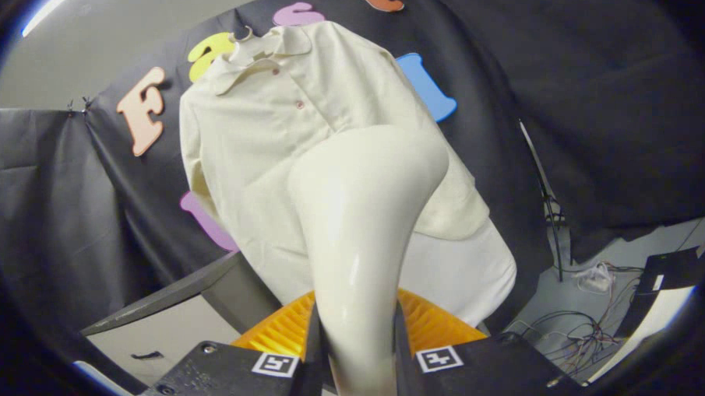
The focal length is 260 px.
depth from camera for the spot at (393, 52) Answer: about 82.6 centimetres
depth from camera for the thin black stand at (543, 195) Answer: about 90.1 centimetres
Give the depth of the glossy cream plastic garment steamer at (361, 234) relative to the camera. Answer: about 10.7 centimetres
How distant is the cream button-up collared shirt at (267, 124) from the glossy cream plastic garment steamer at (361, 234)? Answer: about 34.7 centimetres
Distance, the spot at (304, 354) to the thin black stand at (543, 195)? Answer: about 119.4 centimetres
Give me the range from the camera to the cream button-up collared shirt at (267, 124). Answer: about 38.4 centimetres
